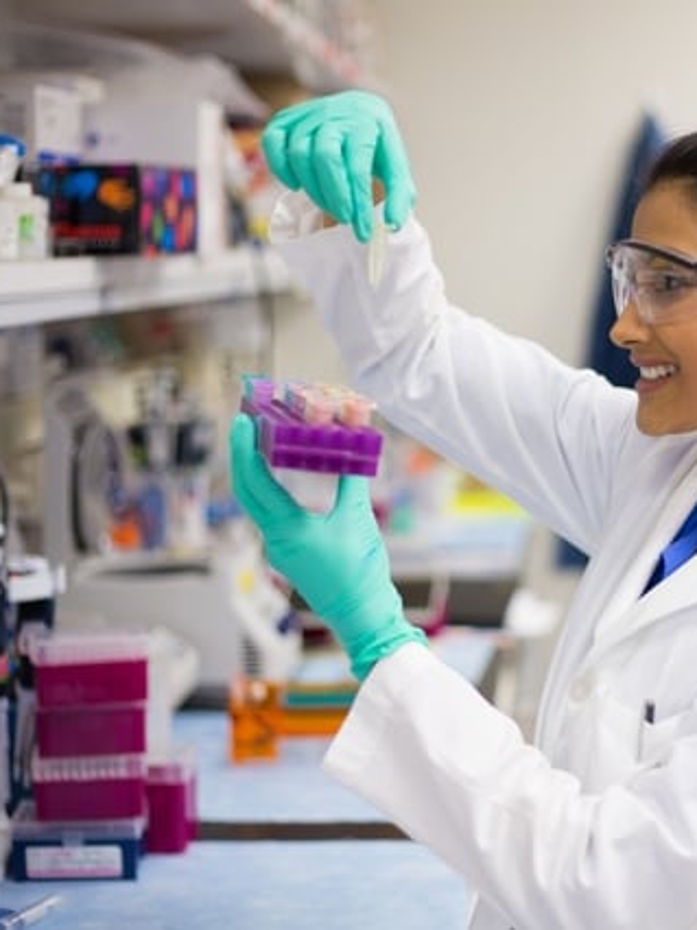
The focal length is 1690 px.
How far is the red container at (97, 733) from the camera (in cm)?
195.4
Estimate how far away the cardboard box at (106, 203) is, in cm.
216.6
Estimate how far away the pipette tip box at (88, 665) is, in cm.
194.9
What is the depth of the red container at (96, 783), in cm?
195.1
